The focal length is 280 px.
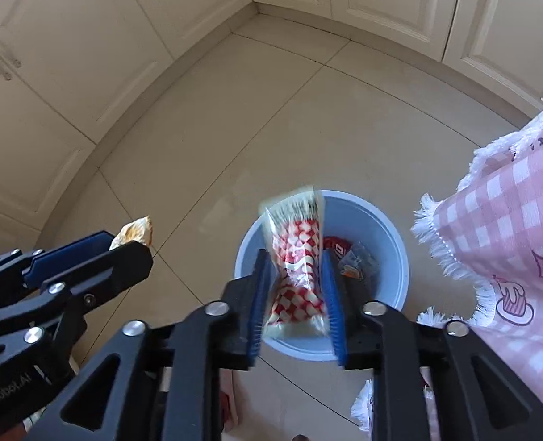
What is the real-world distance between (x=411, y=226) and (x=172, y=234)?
620 millimetres

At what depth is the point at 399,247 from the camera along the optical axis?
0.346 m

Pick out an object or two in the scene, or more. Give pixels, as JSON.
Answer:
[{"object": "red-checked wrapper", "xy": [298, 270]}]

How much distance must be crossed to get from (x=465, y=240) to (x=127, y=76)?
3.312 ft

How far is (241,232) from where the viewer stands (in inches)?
27.08

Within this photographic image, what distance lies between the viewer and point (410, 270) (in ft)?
1.824

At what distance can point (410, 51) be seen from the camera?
0.655 meters

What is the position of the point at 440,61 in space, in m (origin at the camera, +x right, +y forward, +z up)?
(0.494, 0.597, 0.456)

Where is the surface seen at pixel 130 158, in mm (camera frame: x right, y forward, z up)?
(-502, 864, 202)

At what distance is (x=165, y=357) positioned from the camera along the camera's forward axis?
0.224ft

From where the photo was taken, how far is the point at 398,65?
718mm

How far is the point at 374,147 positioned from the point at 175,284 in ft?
2.084

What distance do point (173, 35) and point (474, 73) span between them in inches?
39.21

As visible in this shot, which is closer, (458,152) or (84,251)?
(84,251)

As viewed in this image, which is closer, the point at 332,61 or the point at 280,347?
the point at 280,347

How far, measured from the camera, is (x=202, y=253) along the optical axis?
700 millimetres

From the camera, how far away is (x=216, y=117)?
0.818 meters

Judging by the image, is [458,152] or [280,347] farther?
[458,152]
